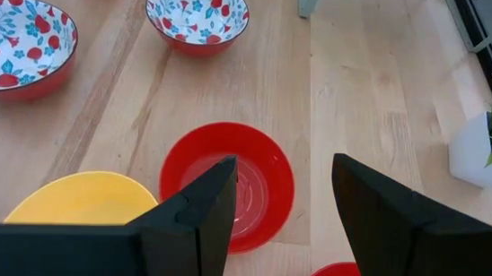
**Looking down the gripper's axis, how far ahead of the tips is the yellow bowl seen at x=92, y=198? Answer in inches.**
4.4 inches.

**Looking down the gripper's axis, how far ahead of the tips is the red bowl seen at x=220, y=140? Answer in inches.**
6.7 inches.

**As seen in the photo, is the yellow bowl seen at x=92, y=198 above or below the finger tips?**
Below.

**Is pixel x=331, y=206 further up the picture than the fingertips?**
No.

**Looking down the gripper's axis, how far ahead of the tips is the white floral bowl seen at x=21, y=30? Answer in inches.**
9.1 inches.

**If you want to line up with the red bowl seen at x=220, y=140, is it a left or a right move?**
Left.

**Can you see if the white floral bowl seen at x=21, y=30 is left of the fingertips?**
Yes.

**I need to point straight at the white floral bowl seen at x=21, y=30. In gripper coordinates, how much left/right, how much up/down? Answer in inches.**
Left: 10.5 inches, up: 1.4 inches.

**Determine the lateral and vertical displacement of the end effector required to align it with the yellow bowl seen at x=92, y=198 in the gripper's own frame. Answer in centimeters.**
Left: 15.1 centimeters, down: 9.9 centimeters.

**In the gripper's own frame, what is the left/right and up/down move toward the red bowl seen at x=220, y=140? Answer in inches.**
Left: 1.8 inches, down: 2.7 inches.

